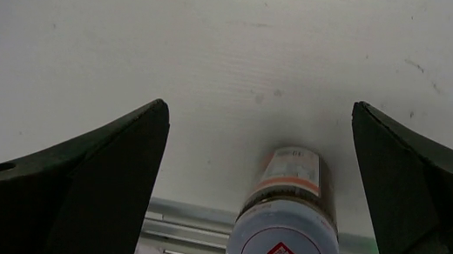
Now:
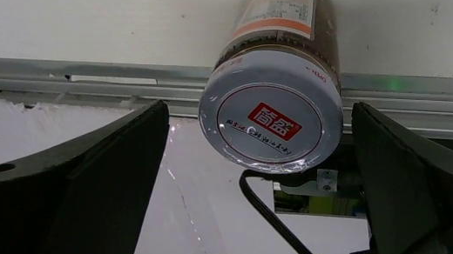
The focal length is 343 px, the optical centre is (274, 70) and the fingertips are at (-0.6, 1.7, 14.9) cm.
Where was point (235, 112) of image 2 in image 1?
[258, 248]
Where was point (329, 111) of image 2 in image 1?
out of view
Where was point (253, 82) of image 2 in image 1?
[276, 224]
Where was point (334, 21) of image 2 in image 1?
[332, 185]
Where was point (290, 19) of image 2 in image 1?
[303, 179]
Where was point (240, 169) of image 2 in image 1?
out of view
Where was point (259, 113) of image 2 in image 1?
[276, 251]
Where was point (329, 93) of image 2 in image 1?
[332, 240]
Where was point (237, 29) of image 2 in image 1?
[261, 181]
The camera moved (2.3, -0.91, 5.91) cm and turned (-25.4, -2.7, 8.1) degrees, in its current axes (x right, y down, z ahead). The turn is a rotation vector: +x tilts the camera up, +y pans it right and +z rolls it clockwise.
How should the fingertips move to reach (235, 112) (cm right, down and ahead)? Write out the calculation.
In image 1: (258, 248)
Lens distortion: small
With the camera's turn undone = (258, 248) rotated by (25.4, 2.7, -8.1) degrees = (288, 82)
Parallax in x = 288 - 235 = 53 px
Pixels from centre = 288 - 274 = 14 px
Depth = (focal length * move right - pixels from centre * move ahead) / parallax = (343 * 2.3 - 14 * 5.91) / 53 = (788.9 - 82.74) / 53 = 706.16 / 53 = 13.3 cm
Right of the camera = (x - centre x) * depth / focal length = (235 - 274) * 13.3 / 343 = -1.5 cm
Down from the camera = (y - centre y) * depth / focal length = (112 - 70) * 13.3 / 343 = 1.6 cm
Offset = (right, down, depth) - fingertips = (-1.5, 1.6, 13.3) - (-0.6, 1.7, 14.9) = (-0.9, -0.1, -1.6) cm
Between the fingers? maybe
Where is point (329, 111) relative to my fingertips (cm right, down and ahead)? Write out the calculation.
In image 1: out of view, so can't triangulate
Depth by eye ≈ 13.3 cm
Right of the camera = (x - centre x) * depth / focal length = (329 - 274) * 13.3 / 343 = 2.1 cm
Down from the camera = (y - centre y) * depth / focal length = (111 - 70) * 13.3 / 343 = 1.6 cm
Offset = (right, down, depth) - fingertips = (2.1, 1.6, 13.3) - (-0.6, 1.7, 14.9) = (2.7, -0.1, -1.6) cm
Between the fingers? maybe
